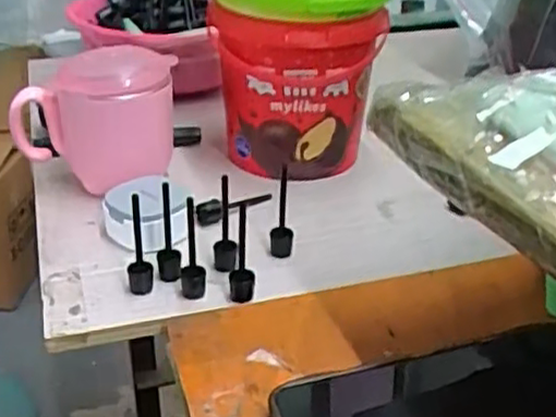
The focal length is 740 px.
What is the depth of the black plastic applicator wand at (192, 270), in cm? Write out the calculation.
Opposite edges: (192, 197), (187, 299)
Actual span ≈ 5.9 cm
Span in pixels = √((192 - 187)² + (299 - 197)²) = 102 px
Depth = focal length · actual span / span in pixels = 740 · 5.9 / 102 = 42.8 cm
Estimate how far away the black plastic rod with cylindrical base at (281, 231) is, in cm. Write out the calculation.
Opposite edges: (287, 166), (276, 258)
Actual span ≈ 5.9 cm
Span in pixels = √((287 - 276)² + (258 - 166)²) = 93 px
Depth = focal length · actual span / span in pixels = 740 · 5.9 / 93 = 46.9 cm
